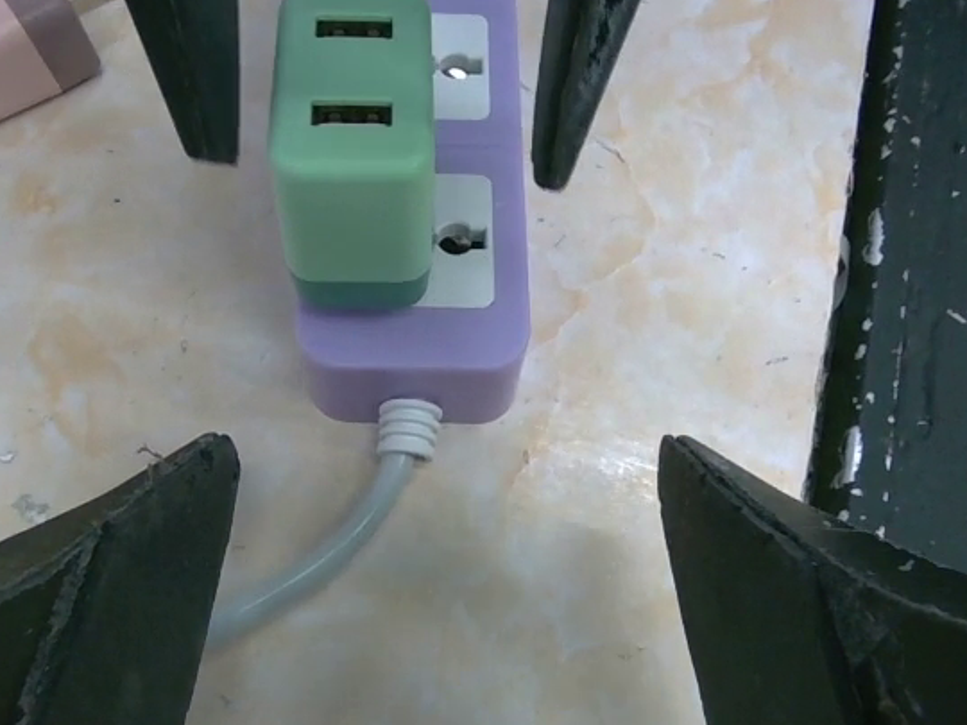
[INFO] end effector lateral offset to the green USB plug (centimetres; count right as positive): -1.5
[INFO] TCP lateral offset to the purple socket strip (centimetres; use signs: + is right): -0.2
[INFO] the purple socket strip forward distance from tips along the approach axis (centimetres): 1.9
